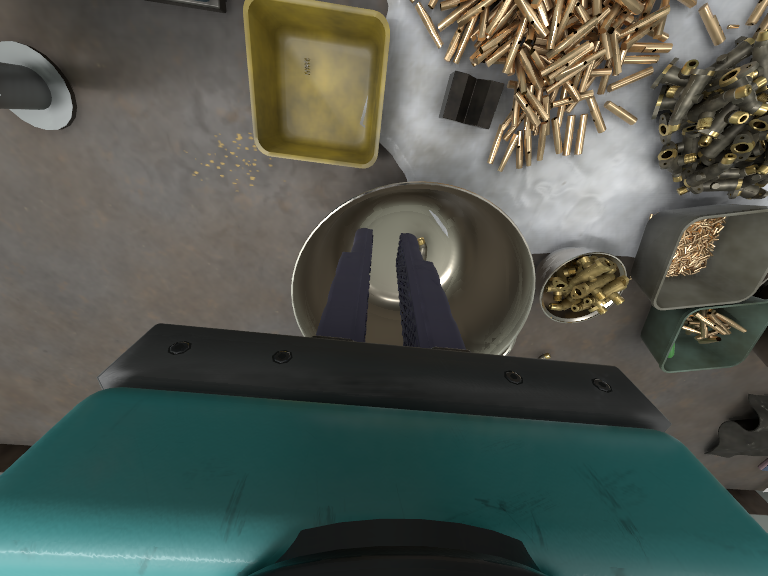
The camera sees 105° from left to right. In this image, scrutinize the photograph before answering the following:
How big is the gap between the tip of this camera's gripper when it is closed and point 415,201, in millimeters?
159

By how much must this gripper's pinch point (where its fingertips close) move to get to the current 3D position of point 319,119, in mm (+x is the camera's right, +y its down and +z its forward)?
(-67, -145, 96)

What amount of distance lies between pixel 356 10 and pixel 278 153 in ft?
0.415

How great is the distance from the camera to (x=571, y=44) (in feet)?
0.814

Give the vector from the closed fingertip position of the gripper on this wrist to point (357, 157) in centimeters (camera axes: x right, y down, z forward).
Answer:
(-2.7, -10.2, 8.9)

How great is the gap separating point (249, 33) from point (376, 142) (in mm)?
126

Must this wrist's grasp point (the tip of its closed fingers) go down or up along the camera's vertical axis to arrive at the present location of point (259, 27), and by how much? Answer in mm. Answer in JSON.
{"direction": "up", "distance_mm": 186}

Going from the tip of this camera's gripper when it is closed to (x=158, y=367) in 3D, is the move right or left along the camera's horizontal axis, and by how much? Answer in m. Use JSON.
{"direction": "left", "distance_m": 0.050}

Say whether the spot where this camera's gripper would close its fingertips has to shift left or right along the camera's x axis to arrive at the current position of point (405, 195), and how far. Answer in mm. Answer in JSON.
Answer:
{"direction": "right", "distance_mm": 24}

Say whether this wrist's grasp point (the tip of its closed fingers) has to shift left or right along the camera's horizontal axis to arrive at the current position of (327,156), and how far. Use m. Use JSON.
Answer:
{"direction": "left", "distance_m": 0.055}

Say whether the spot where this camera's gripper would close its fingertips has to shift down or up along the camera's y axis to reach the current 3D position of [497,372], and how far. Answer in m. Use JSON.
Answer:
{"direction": "down", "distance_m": 0.051}

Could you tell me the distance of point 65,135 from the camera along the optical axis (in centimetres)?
31.0

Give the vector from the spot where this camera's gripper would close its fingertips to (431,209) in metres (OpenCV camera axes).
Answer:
(0.056, -0.064, 0.142)

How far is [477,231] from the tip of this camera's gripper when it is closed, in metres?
0.159

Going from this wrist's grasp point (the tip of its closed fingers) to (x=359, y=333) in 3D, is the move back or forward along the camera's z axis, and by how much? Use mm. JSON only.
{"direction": "back", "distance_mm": 105}

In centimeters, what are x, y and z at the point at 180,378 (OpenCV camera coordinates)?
(-4.3, 1.9, 6.3)

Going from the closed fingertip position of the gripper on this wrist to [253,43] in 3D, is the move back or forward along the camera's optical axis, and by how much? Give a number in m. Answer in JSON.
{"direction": "forward", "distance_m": 0.032}

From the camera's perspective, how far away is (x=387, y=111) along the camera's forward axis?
30.0 centimetres

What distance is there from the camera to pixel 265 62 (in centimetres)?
25.9

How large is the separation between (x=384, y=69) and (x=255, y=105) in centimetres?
11.5
